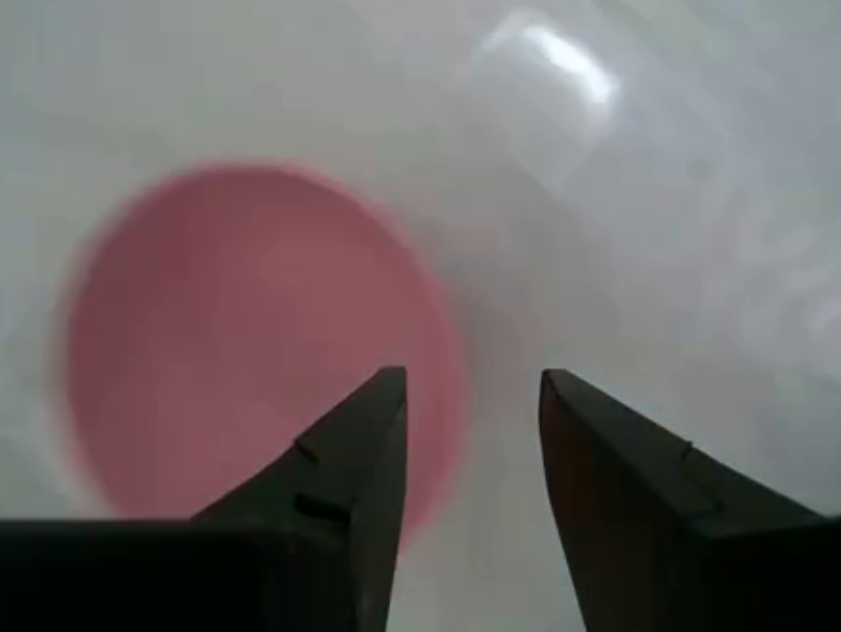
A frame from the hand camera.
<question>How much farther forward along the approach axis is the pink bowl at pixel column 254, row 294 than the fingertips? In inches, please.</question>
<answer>6.1 in</answer>
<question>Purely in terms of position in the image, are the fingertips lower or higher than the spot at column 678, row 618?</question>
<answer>Higher</answer>
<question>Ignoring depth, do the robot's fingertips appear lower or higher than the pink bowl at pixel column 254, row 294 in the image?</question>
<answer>Lower</answer>
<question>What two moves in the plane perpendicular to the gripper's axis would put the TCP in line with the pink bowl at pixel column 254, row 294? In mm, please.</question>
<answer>Left by 80 mm, down by 40 mm</answer>
